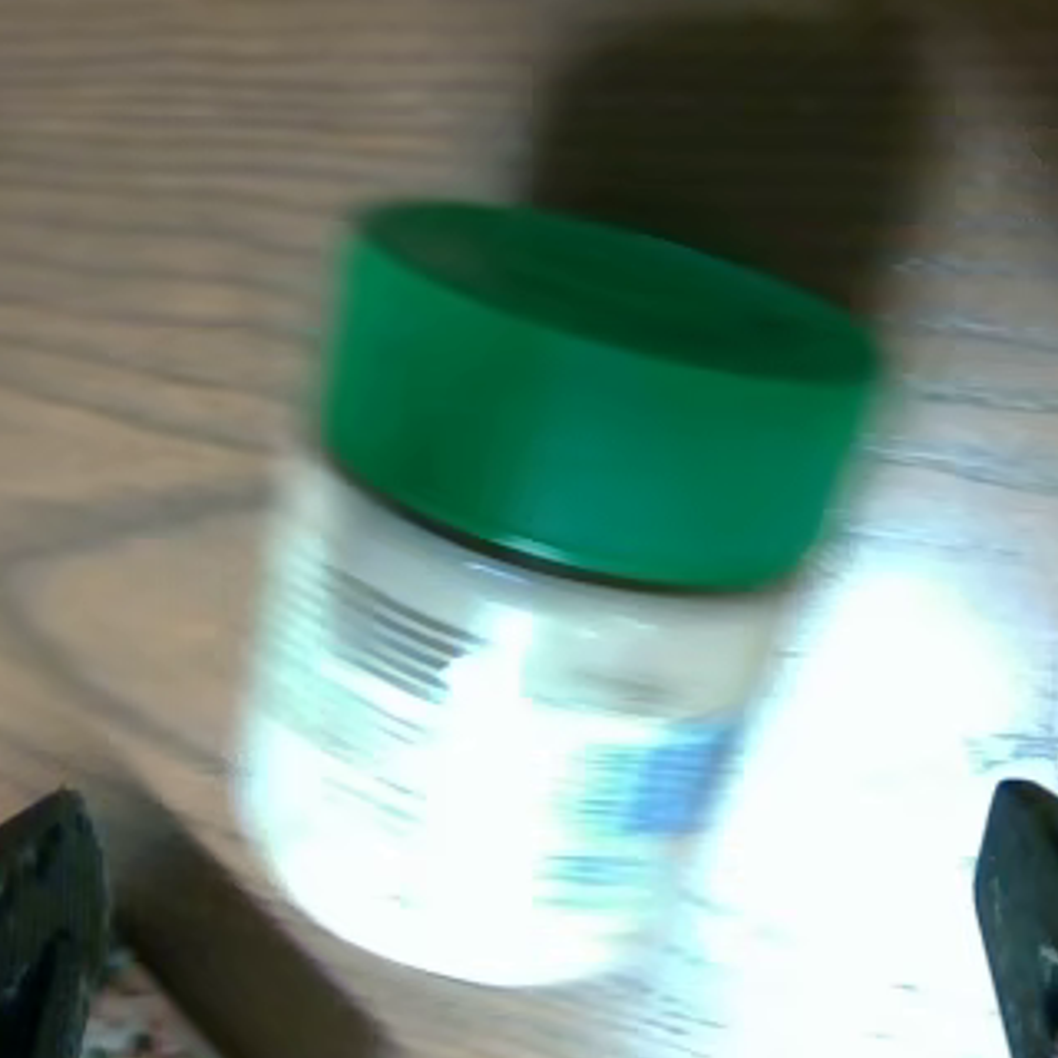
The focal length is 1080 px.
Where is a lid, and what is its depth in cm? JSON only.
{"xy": [593, 398], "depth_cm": 9.7}
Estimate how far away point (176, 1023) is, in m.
0.239
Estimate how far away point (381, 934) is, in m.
0.118
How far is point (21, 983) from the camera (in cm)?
7.7
